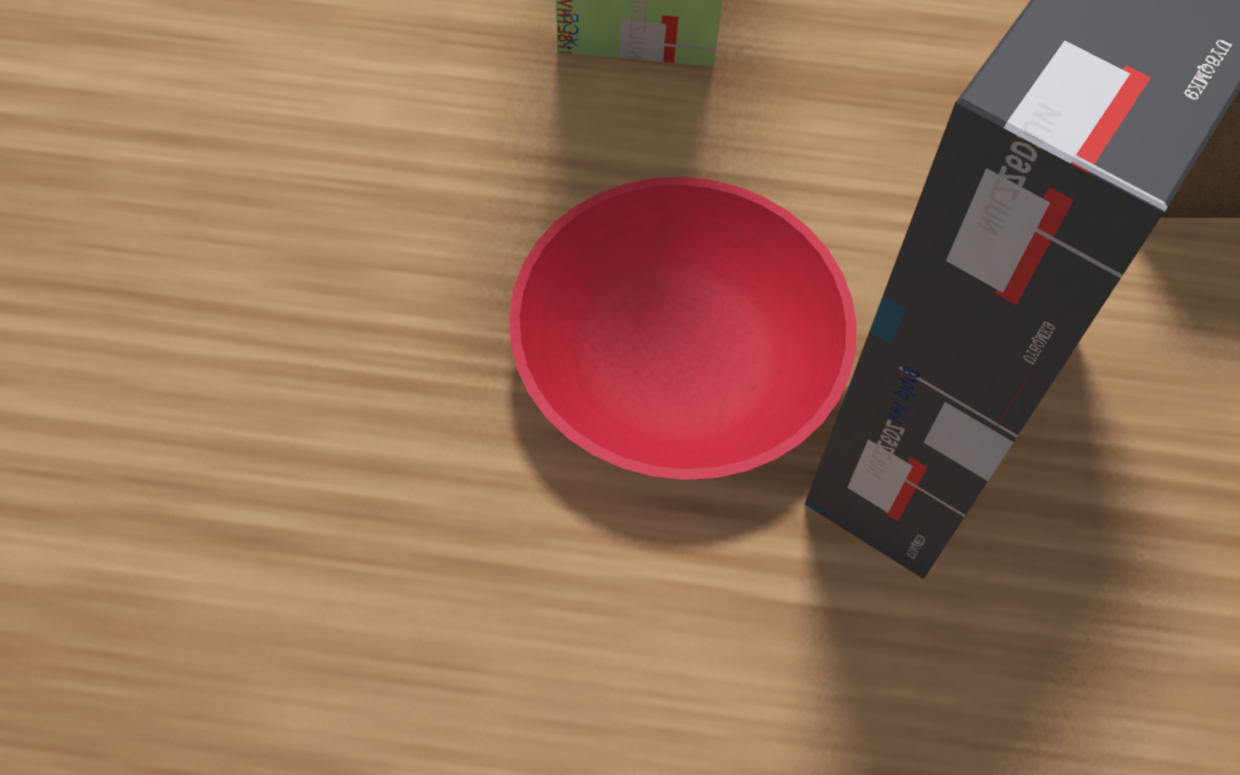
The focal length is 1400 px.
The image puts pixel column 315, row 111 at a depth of 17.8 in.
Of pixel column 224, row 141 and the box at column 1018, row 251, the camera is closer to the box at column 1018, row 251.
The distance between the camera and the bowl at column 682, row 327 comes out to 16.3 in.
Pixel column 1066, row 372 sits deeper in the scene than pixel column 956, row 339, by 5.0 in.
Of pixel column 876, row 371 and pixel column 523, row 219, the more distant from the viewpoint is pixel column 523, row 219.
